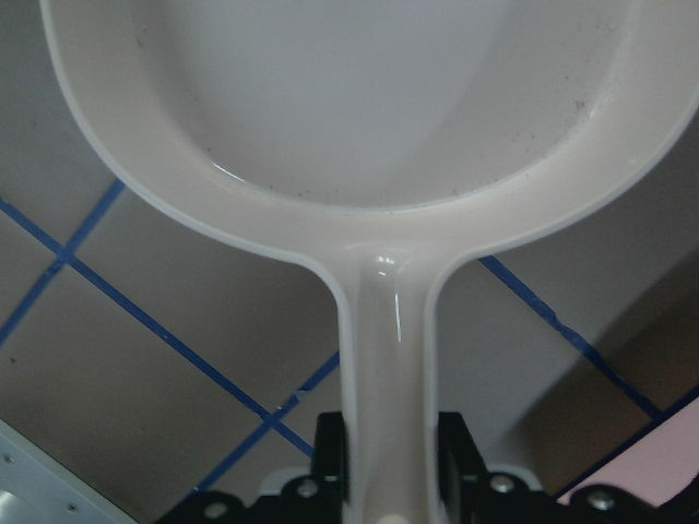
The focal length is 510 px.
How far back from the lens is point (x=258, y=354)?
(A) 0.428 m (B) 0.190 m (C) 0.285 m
A
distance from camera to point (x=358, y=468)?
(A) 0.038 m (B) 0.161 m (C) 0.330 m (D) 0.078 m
B
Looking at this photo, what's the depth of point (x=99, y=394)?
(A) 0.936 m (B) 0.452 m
B
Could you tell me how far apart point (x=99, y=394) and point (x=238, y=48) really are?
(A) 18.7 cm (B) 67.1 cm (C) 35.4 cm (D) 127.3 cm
C
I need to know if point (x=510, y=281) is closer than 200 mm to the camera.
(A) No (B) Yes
A
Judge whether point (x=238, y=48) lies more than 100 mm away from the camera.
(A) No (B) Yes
B
